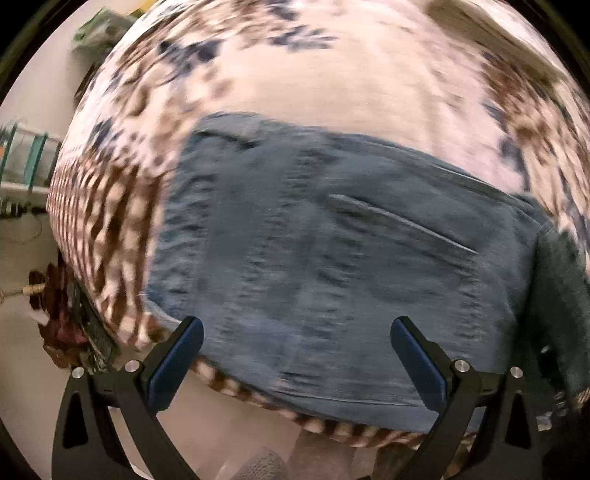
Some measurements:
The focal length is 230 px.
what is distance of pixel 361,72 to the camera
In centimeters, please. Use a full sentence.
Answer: Relative to the camera, pixel 361,72 sits at a depth of 16.4cm.
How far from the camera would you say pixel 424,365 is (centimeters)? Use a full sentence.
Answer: Pixel 424,365 lies at roughly 6.9cm from the camera.
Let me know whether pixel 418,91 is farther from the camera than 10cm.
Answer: Yes
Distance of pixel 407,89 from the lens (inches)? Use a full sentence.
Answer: Along the camera's viewing axis, pixel 407,89 is 6.2in out.
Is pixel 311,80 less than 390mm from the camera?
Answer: Yes
